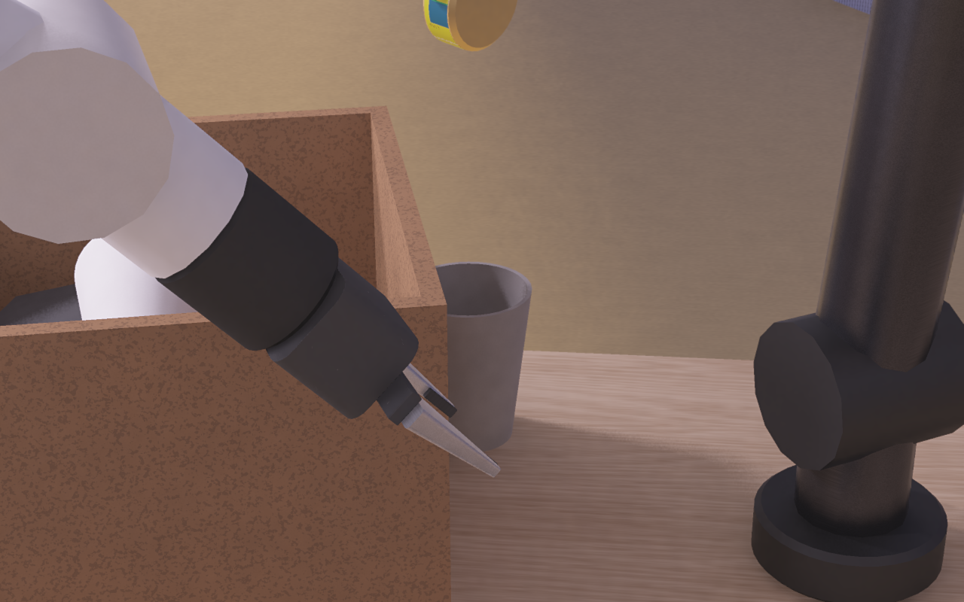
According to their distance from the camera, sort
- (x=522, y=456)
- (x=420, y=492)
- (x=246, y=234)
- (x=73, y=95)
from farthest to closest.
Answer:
(x=522, y=456)
(x=420, y=492)
(x=246, y=234)
(x=73, y=95)

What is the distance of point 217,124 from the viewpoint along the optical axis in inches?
44.36

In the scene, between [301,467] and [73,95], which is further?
[301,467]

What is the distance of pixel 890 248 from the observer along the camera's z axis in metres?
0.928

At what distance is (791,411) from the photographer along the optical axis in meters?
1.003

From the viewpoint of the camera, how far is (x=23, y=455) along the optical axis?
887 millimetres

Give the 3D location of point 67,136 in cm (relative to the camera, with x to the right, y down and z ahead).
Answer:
(-14.8, -5.9, 62.0)

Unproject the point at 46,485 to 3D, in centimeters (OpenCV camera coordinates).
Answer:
(-22.6, 9.6, 89.7)

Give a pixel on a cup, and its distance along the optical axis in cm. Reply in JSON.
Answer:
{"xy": [484, 347], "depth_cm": 113.0}

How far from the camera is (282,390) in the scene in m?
0.893

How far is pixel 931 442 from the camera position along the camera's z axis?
1.186 m

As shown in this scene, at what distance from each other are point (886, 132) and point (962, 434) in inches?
14.47

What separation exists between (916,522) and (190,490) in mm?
432

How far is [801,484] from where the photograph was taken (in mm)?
1035

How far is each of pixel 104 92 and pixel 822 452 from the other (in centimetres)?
51.6

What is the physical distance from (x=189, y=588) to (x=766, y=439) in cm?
43.9

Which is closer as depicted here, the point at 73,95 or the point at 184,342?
the point at 73,95

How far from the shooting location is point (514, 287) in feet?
3.863
